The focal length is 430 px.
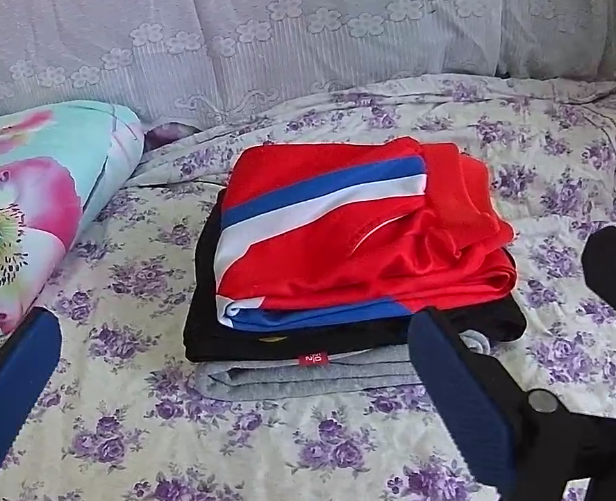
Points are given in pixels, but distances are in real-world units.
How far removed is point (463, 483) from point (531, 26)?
2.082 feet

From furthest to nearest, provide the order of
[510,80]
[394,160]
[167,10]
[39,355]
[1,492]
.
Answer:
[510,80]
[167,10]
[394,160]
[1,492]
[39,355]

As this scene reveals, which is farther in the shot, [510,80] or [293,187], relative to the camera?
[510,80]

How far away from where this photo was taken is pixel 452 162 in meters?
0.349

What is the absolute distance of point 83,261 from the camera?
1.460 ft

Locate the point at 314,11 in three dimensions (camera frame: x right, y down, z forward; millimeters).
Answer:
(20, -340, 547)

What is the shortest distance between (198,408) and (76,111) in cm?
48.4

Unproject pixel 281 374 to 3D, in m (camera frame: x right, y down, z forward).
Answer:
(-0.018, 0.095, 0.317)

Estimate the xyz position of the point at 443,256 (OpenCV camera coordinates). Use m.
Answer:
(0.100, 0.006, 0.303)

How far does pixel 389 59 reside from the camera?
1.877 ft

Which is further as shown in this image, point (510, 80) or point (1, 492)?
point (510, 80)

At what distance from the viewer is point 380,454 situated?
0.881 ft

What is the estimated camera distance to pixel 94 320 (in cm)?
37.0

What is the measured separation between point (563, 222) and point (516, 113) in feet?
0.605

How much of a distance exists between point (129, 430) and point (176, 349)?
0.090 m

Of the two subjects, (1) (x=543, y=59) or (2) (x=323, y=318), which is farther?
(1) (x=543, y=59)

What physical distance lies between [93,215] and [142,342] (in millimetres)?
217

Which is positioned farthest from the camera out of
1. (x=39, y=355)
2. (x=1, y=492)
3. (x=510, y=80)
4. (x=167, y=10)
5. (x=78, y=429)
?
(x=510, y=80)

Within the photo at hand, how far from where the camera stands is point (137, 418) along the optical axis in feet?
0.940

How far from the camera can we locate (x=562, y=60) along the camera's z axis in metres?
0.586

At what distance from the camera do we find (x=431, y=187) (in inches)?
13.49

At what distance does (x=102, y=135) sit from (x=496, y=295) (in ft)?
1.693

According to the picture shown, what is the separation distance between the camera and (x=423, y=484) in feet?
0.802
